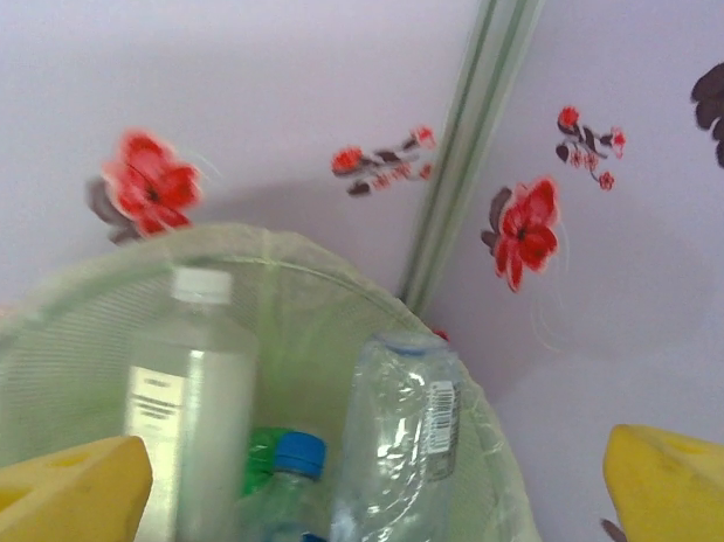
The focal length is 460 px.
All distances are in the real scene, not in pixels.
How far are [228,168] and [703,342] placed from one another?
0.363 meters

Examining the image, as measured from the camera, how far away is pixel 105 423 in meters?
0.287

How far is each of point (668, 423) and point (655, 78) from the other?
0.218 metres

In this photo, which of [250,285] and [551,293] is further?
[551,293]

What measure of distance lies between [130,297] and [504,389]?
36.8 centimetres

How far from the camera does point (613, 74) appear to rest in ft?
0.931

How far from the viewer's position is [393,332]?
0.256 m

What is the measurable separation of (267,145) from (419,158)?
153 mm

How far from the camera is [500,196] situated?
0.419 metres

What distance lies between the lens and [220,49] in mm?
316

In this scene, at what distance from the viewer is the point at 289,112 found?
370mm

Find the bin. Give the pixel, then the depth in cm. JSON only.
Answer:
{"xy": [342, 280], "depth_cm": 26.4}

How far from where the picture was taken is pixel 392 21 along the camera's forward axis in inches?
13.43

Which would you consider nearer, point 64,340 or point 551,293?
point 64,340

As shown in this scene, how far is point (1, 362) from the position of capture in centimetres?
21.7

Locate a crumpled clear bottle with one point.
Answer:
(405, 428)

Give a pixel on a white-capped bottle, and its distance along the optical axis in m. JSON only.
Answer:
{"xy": [194, 403], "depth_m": 0.229}

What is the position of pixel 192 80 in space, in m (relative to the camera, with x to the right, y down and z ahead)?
(-0.121, -0.136, 0.325)

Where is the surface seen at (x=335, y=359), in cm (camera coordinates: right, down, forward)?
(-1.8, 6.0, 30.8)

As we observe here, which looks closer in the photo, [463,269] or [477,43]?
[477,43]
